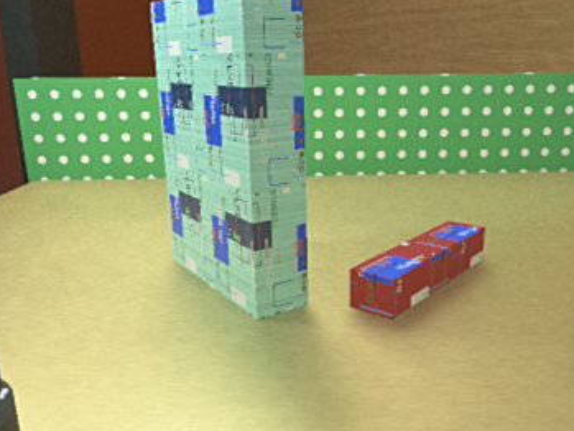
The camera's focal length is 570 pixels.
Query: How far is it from the box at (236, 140) over to pixel (198, 213)?
Result: 12.2 centimetres.
Query: What is the true 3D distance from pixel (301, 214) to pixel (183, 142)?
Result: 15.5 centimetres.
Query: Check whether the distance from the camera to pixel (183, 142) is below 29 centimetres.
Result: No.
Query: Depth estimate for the box at (236, 140), please.
Result: 47.2 centimetres.
Query: Can you tell how far pixel (198, 213) is from the camera?
Result: 56.9 centimetres.
Query: Estimate, in the real 3D scene, the distance from pixel (402, 397) to pixel (183, 96).
Result: 34.4 centimetres.
